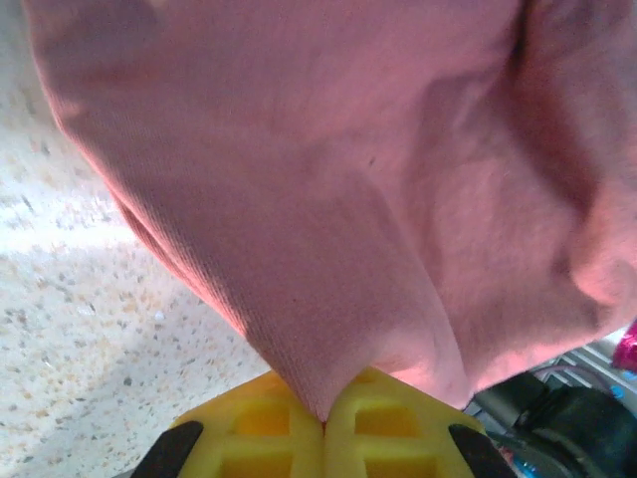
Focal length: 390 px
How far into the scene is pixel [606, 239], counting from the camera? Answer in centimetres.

15.9

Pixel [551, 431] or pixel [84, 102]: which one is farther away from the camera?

pixel [551, 431]

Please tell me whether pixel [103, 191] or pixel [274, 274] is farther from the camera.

pixel [103, 191]

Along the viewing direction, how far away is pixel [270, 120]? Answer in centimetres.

13.6

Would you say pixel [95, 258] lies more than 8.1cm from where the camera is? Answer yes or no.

yes

